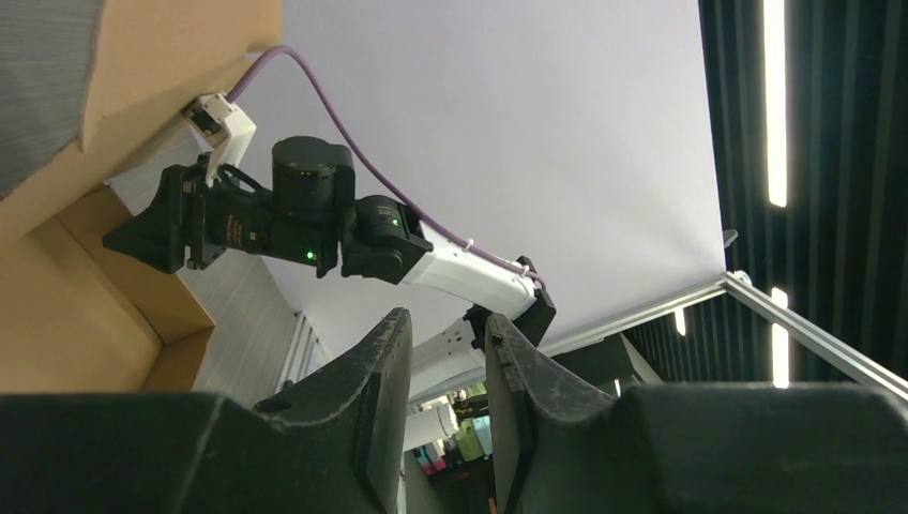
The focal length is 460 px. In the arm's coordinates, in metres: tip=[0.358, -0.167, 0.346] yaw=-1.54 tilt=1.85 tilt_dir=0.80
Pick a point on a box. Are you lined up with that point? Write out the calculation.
Box: pixel (105, 321)
Going straight down, the gripper lands: left of the picture
Offset right in the picture ≈ -0.072 m, ignoring height (the point only appears right of the landing spot because of the viewpoint)
Offset up in the picture ≈ 0.290 m
Picture right, in the arm's axes = (cos(yaw), sin(yaw)) = (cos(-1.54), sin(-1.54)) = (0.031, -1.000)
Picture up, in the arm's axes = (-sin(yaw), cos(yaw)) = (1.000, 0.031)
Move = offset right × picture right + offset up × picture up = -0.072 × (0.031, -1.000) + 0.290 × (1.000, 0.031) = (0.288, 0.081) m
Goal = tip + move = (0.358, -0.167) + (0.288, 0.081) = (0.646, -0.086) m
Length of the move = √(0.288² + 0.081²) = 0.299 m
Lined up (within 0.02 m)? 0.299 ≥ 0.02, so no
